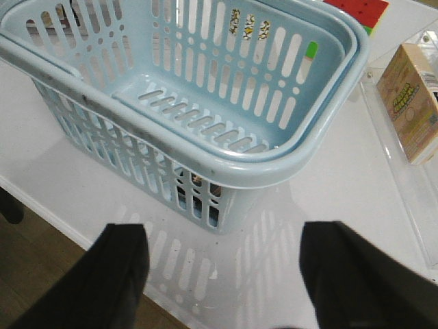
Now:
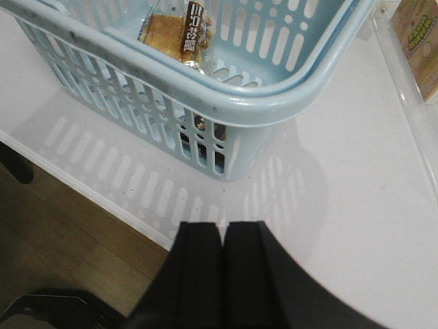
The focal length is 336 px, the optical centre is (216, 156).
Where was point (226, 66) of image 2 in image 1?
[222, 121]
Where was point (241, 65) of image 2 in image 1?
[237, 121]
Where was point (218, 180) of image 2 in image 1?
[211, 233]
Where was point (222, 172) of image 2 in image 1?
[216, 225]
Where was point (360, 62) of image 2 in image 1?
[348, 122]
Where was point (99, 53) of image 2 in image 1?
[108, 115]
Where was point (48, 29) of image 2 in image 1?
[62, 91]
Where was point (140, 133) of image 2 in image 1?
[138, 184]
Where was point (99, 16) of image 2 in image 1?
[106, 72]
